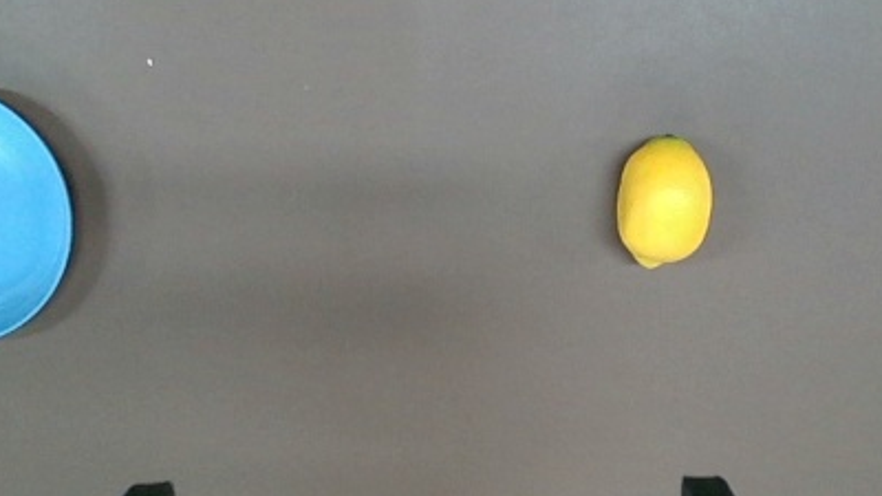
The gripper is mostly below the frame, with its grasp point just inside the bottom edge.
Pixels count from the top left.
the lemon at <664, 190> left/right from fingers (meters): 0.132 right
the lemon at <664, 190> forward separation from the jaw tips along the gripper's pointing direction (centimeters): 40.1
